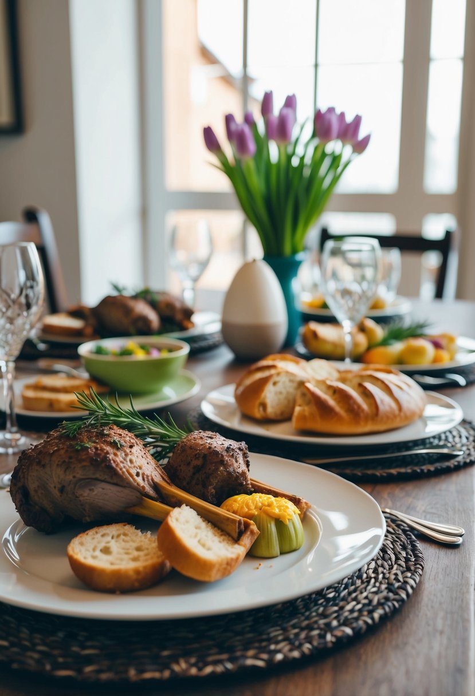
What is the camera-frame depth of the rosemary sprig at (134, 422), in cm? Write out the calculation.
Edges: (74, 393), (188, 431)
Actual size across the line of sight ≈ 13.4 cm
Size in pixels = √((188 - 74)² + (431 - 393)²) = 120 px
Focal length ≈ 700 px
Depth = focal length × actual size / size in pixels = 700 × 13.4 / 120 = 78.2 cm
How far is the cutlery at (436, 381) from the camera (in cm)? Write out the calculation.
Edges: (413, 379), (466, 380)
Actual size across the line of sight ≈ 9.7 cm
Size in pixels = √((466 - 413)² + (380 - 379)²) = 53 px
Depth = focal length × actual size / size in pixels = 700 × 9.7 / 53 = 128.1 cm
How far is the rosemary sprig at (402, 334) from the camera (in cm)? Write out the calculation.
Edges: (375, 343), (426, 330)
Actual size across the line of sight ≈ 10.9 cm
Size in pixels = √((426 - 375)² + (343 - 330)²) = 53 px
Depth = focal length × actual size / size in pixels = 700 × 10.9 / 53 = 144.0 cm
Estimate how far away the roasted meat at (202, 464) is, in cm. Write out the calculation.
Edges: (164, 468), (249, 468)
Actual size across the line of sight ≈ 8.0 cm
Size in pixels = 249 - 164 = 85 px
Depth = focal length × actual size / size in pixels = 700 × 8.0 / 85 = 65.9 cm
